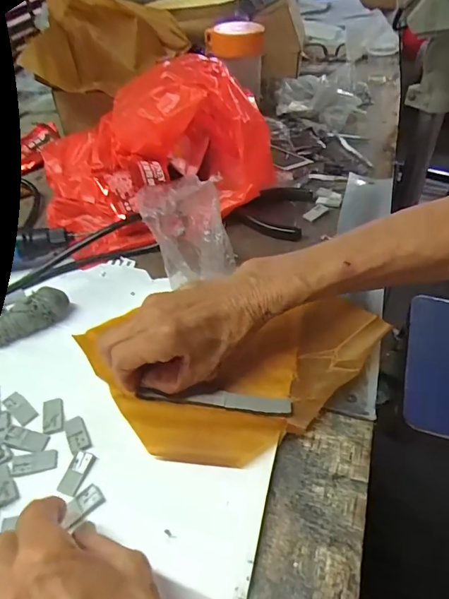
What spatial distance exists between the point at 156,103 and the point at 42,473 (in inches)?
15.25

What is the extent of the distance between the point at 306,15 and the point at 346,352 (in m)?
1.421

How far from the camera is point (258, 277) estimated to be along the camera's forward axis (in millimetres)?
313

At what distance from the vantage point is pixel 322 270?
0.307 meters

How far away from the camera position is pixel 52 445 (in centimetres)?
30.8

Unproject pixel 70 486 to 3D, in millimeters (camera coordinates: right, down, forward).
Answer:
(-99, 120, 284)

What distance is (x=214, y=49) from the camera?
668 millimetres

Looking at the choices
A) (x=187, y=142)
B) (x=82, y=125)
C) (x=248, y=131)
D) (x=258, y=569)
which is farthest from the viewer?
(x=82, y=125)

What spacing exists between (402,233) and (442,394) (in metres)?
0.747

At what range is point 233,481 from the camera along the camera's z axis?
27.3cm

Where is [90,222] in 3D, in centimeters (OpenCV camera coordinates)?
(-14.9, -8.6, 49.5)

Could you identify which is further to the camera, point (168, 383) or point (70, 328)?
point (70, 328)

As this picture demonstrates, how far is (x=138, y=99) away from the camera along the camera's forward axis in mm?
513

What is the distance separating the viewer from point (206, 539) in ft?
0.829

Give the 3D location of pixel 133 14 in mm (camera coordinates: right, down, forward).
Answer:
(-139, -434, 674)

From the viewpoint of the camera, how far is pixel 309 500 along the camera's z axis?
0.898ft

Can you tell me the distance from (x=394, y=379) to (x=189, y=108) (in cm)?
86.7

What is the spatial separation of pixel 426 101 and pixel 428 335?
53.6cm

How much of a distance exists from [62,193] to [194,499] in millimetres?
414

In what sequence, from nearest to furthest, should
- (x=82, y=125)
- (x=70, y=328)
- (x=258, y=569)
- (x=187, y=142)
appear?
(x=258, y=569) → (x=70, y=328) → (x=187, y=142) → (x=82, y=125)

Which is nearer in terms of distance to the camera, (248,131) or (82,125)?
(248,131)

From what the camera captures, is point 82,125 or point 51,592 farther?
point 82,125

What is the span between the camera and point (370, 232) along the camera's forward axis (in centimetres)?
31.6
